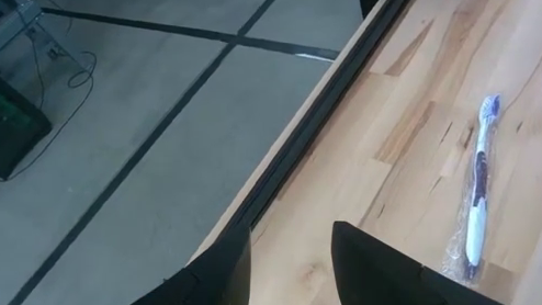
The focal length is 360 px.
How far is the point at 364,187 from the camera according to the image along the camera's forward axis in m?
0.361

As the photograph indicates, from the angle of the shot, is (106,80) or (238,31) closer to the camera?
(238,31)

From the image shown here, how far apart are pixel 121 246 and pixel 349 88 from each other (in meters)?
1.485

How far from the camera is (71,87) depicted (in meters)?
2.757

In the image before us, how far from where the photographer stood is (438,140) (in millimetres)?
363

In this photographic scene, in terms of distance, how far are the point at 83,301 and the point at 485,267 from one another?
65.34 inches

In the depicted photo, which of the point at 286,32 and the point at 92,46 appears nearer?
the point at 286,32

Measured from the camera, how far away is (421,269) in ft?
0.240

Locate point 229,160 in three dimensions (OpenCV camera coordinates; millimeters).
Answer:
(-194, 40, 1668)

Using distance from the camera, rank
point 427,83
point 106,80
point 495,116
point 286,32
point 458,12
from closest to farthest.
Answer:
point 495,116 < point 427,83 < point 458,12 < point 286,32 < point 106,80

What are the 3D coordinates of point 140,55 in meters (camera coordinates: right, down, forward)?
(-0.952, -0.708, 2.614)

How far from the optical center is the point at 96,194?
1893 millimetres

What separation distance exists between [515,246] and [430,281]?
276 mm

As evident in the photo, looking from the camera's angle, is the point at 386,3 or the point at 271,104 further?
the point at 271,104

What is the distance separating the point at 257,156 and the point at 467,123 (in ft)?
4.199

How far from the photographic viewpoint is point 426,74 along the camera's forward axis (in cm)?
42.0

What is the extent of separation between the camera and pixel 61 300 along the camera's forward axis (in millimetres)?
1535

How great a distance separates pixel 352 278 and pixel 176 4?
309.7 centimetres

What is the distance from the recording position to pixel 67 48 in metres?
2.792

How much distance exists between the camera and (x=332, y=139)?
16.20 inches

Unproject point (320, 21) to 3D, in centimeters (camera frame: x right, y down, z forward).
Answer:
(27.5, -72.4, 201.8)

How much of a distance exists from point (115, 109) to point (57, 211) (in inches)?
29.53

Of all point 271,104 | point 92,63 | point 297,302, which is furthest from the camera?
point 92,63
